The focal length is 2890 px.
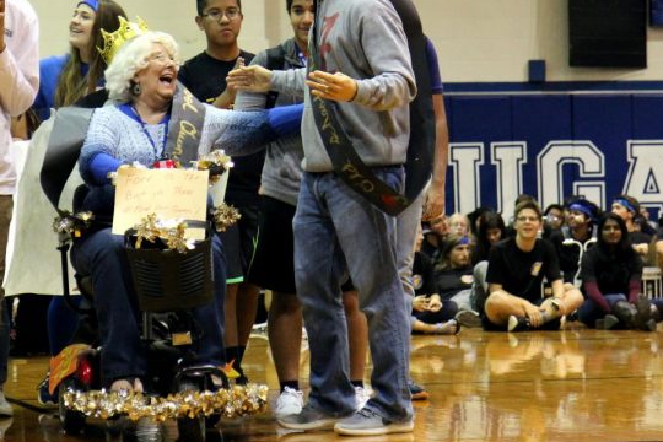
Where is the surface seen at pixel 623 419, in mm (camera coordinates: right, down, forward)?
(955, 650, 9526)

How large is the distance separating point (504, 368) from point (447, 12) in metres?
13.0

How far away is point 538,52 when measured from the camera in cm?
2664

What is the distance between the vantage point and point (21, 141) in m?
12.8

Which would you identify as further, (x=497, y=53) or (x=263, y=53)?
(x=497, y=53)

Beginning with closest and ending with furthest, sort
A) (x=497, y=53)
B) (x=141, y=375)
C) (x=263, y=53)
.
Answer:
1. (x=141, y=375)
2. (x=263, y=53)
3. (x=497, y=53)

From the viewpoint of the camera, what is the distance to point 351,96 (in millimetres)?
8120

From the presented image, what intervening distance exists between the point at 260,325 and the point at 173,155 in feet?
34.0

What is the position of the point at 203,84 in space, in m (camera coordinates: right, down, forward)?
(-0.49, -0.52, 10.93)

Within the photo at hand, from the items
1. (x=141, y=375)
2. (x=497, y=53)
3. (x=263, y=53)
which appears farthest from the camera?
(x=497, y=53)

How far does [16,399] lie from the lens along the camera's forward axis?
11.4 m

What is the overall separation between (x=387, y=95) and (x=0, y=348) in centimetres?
259

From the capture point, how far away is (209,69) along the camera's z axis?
36.1ft

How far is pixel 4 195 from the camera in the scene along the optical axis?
906cm

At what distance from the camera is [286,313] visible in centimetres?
1017

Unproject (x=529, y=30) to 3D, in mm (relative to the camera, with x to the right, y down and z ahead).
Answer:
(1818, -1751, 26585)

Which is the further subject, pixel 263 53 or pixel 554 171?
pixel 554 171

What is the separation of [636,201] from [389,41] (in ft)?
52.5

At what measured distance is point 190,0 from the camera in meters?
24.9

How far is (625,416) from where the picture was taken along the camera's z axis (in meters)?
9.65

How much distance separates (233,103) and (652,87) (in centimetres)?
1733

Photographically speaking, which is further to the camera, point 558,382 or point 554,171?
point 554,171

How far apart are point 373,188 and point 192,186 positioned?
1.92ft
